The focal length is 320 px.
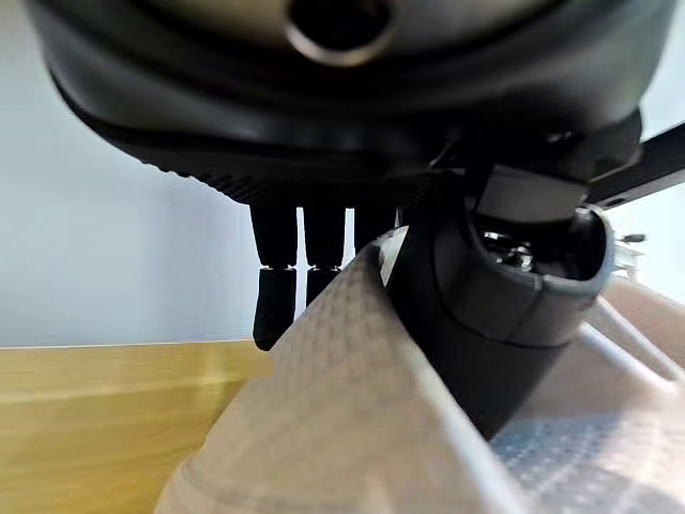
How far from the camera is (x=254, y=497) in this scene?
6.5 centimetres

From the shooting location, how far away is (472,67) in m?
0.04

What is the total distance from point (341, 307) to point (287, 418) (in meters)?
0.03

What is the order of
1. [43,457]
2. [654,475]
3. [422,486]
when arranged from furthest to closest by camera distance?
[43,457]
[654,475]
[422,486]

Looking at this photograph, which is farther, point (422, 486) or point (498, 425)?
point (498, 425)

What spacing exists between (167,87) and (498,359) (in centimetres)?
7.1

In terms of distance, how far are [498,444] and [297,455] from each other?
0.186 ft

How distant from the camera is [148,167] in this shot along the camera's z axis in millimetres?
211

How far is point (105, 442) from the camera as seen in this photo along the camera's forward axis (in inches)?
5.84

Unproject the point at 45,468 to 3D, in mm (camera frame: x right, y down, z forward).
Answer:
(-132, 84, 134)

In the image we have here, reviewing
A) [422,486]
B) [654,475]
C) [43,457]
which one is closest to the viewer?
[422,486]

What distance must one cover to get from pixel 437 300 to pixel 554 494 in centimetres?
5.0

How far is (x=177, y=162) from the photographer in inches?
2.36

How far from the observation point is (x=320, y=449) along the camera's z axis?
0.06 meters

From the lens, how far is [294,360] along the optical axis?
7.6 cm

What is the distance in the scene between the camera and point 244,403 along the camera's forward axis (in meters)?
0.08

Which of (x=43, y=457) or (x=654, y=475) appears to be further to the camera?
(x=43, y=457)

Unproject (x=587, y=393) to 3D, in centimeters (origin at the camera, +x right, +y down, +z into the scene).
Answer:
(6.7, 3.6, 9.5)

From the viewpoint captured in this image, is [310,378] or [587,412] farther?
[587,412]

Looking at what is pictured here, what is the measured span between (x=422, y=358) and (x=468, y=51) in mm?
49

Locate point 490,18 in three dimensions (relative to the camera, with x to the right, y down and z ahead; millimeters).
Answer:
(16, -29, 38)

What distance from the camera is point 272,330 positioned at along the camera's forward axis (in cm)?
14.4
